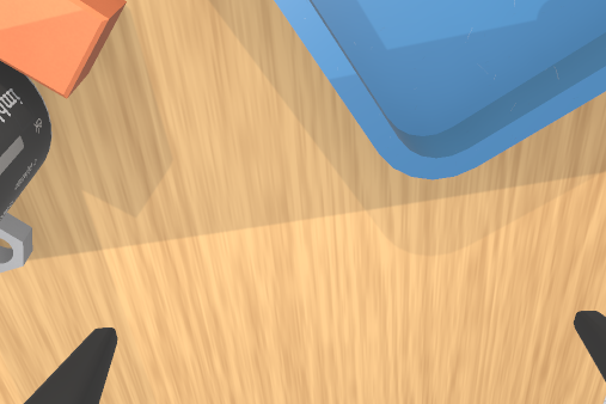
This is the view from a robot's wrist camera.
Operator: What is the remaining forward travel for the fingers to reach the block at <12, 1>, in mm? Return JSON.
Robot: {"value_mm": 70}
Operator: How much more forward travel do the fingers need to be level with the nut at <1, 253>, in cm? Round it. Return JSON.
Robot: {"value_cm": 9}
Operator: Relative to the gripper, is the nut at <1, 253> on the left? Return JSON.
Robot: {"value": true}
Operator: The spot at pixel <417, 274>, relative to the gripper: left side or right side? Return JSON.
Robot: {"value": "right"}
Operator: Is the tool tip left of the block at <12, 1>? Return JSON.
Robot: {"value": false}
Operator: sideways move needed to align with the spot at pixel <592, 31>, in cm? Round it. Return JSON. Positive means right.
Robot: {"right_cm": 9}
